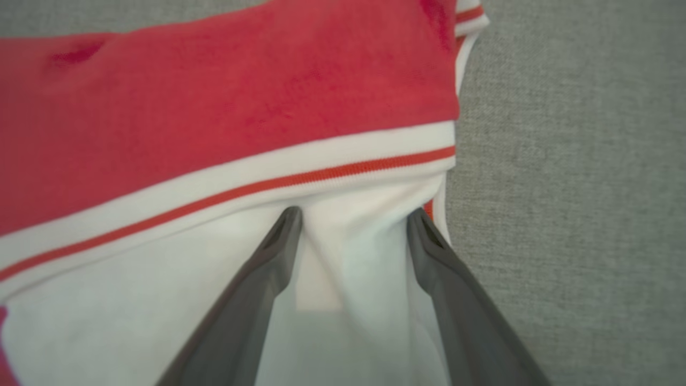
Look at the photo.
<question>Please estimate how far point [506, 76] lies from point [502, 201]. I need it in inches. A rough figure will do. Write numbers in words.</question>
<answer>Two inches</answer>
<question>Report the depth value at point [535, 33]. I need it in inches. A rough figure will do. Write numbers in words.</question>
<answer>Four inches</answer>
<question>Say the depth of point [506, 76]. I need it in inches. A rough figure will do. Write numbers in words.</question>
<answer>Four inches</answer>
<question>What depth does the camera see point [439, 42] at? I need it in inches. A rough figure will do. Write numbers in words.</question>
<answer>Four inches</answer>
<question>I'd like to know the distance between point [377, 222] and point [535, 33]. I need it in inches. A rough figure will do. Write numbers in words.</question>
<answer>Four inches</answer>
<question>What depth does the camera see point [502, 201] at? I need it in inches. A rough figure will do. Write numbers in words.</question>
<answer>Four inches</answer>
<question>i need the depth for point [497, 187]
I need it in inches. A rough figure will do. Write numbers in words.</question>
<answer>Four inches</answer>
